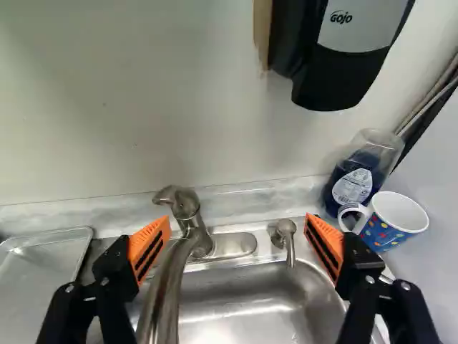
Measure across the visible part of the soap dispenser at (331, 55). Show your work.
True span ≈ 13.0 cm
Edge pixels: (269, 55), (386, 55)
Span in the image = 386 - 269 = 117 px
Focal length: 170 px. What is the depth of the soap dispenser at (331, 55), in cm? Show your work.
Depth = focal length × true span / span in the image = 170 × 13.0 / 117 = 18.9 cm
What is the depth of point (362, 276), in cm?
10.5
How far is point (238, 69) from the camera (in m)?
0.249
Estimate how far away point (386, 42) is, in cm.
16.1
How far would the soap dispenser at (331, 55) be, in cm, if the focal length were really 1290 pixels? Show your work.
Depth = focal length × true span / span in the image = 1290 × 13.0 / 117 = 143.3 cm
